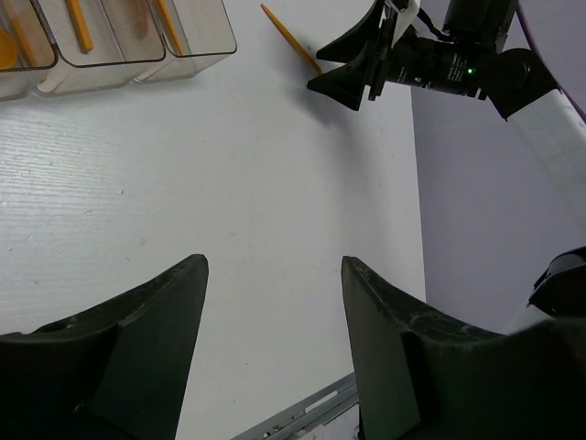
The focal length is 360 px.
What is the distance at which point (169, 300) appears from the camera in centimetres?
10.5

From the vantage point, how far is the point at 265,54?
0.447 meters

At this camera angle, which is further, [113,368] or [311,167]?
[311,167]

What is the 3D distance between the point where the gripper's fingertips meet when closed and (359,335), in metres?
0.050

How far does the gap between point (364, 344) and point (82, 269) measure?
0.799 feet

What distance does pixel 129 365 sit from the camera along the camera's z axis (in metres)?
0.080

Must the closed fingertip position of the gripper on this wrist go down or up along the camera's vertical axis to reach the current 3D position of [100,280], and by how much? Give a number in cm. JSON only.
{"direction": "down", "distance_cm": 2.8}

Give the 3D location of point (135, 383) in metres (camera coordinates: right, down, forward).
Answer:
(-0.035, 0.037, 0.083)

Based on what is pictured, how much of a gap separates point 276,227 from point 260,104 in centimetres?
14.9

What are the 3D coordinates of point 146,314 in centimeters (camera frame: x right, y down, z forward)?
(-3.4, 2.2, 8.8)

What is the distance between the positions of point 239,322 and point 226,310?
2.3 cm

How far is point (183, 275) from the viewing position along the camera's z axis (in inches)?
4.69

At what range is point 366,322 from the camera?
10.2cm

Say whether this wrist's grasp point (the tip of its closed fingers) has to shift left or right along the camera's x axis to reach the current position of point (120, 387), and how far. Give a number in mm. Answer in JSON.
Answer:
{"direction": "left", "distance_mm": 30}

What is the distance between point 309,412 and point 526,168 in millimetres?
644

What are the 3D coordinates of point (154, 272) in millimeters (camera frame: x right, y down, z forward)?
(-116, 43, 315)

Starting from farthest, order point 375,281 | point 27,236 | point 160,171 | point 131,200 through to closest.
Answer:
1. point 160,171
2. point 131,200
3. point 27,236
4. point 375,281

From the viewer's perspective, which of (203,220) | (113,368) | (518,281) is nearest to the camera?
(113,368)

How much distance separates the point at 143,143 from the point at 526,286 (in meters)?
0.772

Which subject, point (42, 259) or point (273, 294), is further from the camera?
point (273, 294)

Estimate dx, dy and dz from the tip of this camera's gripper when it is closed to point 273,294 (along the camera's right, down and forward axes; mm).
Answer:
(-10, 67, 277)

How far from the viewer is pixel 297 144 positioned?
48.1cm

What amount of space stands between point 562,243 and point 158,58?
78.0 centimetres

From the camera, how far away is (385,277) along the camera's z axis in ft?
2.126

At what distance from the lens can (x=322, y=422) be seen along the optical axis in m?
0.473

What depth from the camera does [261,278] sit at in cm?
41.3

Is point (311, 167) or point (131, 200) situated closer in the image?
point (131, 200)
